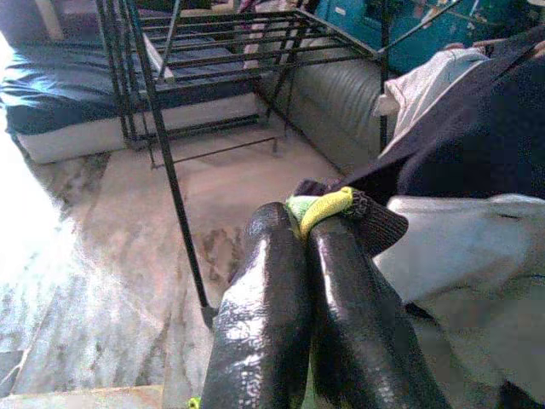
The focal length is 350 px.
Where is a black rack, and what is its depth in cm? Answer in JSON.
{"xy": [139, 43], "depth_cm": 60.0}
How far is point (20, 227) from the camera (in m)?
0.975
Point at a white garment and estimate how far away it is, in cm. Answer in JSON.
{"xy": [413, 93], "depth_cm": 30.2}
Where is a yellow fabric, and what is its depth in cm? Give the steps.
Location: (332, 204)
Edge pixels: (299, 228), (351, 189)
Apparent size = √((351 − 299)² + (228 − 189)²) = 65 px
True size ≈ 1.6 cm
Depth = focal length × true size ÷ apparent size = 350 × 1.6 ÷ 65 = 8.6 cm
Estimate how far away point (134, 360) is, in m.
0.752
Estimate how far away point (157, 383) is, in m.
0.725
